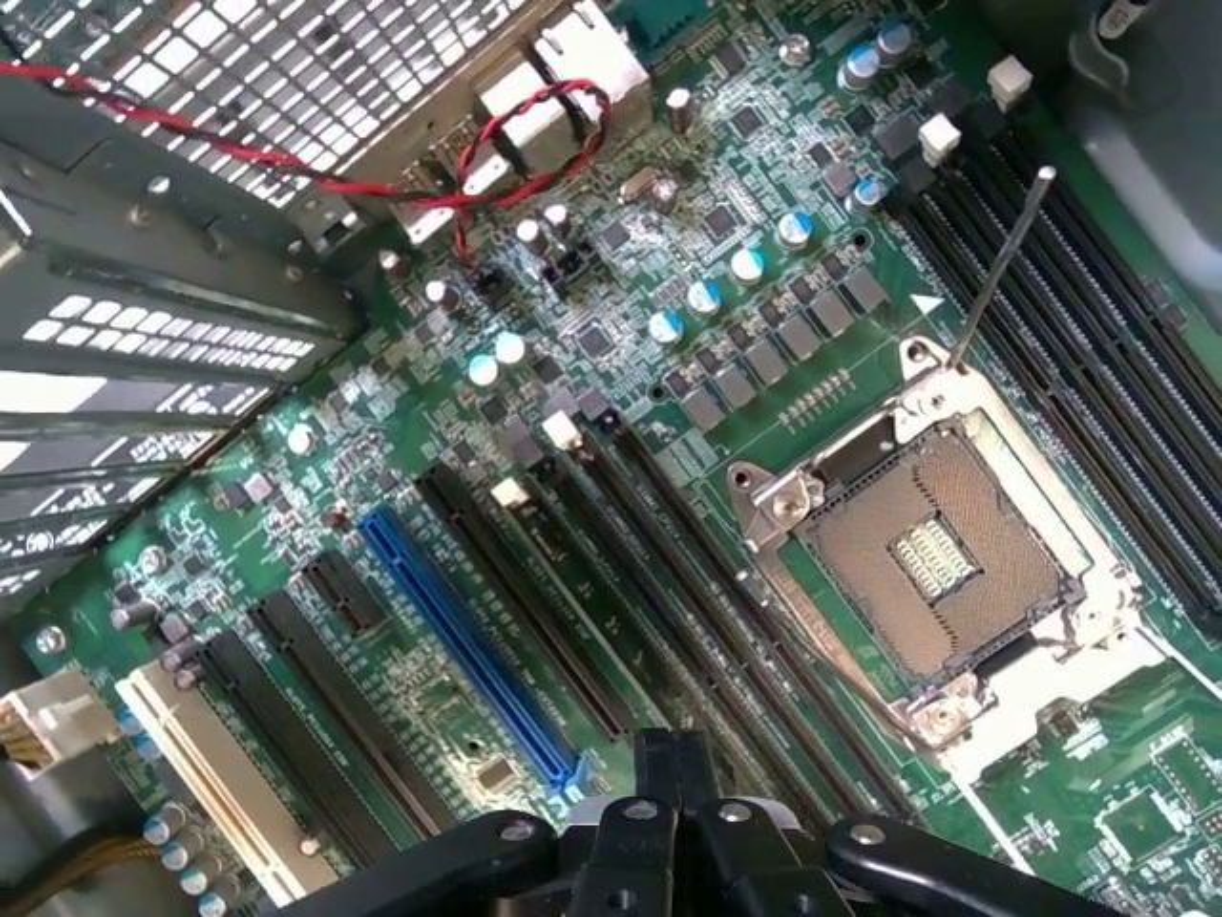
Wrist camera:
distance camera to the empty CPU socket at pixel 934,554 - 20.1 cm
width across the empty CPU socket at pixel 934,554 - 4.9 cm
